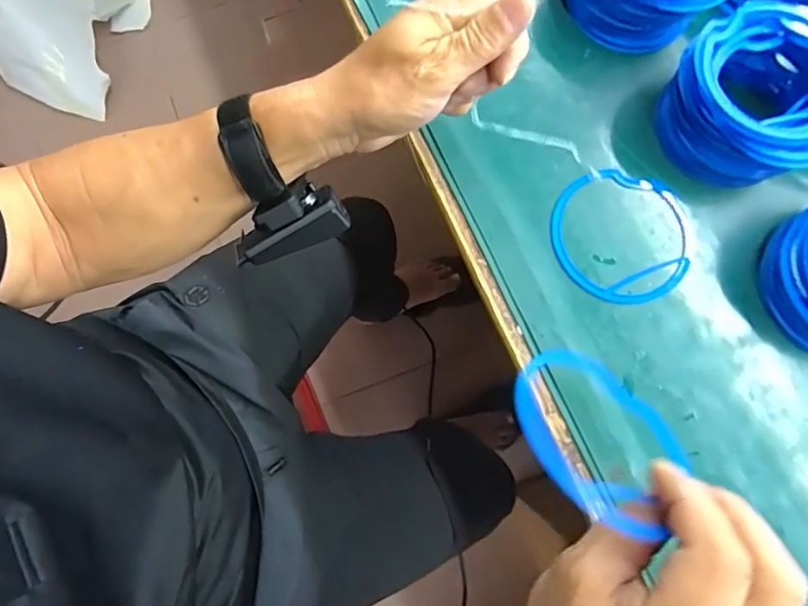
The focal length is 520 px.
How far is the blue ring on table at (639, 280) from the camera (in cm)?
35.8
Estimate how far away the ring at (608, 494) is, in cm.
26.1
